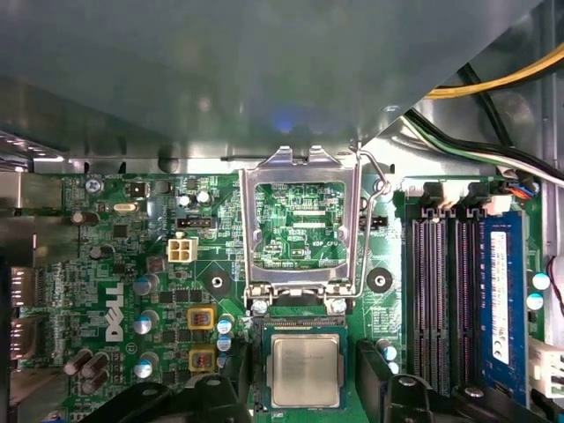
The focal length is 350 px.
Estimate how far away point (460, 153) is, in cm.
16.3
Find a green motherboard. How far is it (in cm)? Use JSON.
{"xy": [123, 264], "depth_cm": 15.7}
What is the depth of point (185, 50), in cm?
6.4
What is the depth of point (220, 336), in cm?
15.4
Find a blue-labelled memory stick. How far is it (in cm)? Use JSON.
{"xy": [502, 291], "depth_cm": 14.2}
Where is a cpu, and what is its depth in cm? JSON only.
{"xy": [304, 370], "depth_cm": 15.2}
